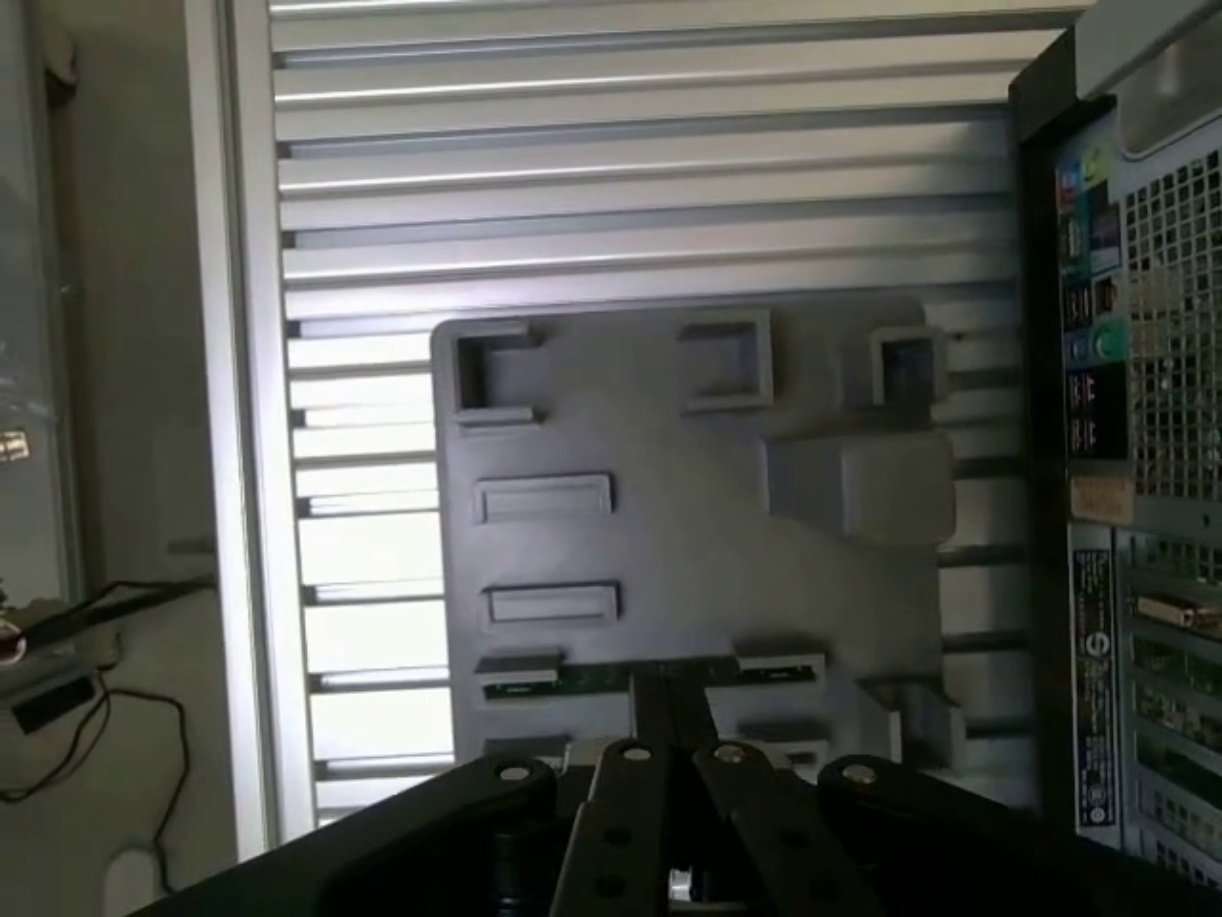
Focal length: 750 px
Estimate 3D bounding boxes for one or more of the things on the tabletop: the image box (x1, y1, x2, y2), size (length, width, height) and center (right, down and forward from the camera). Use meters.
- gray plastic tray: [433, 300, 962, 758], [0.215, 0.191, 0.144], [0.035, 0.030, 0.263] m

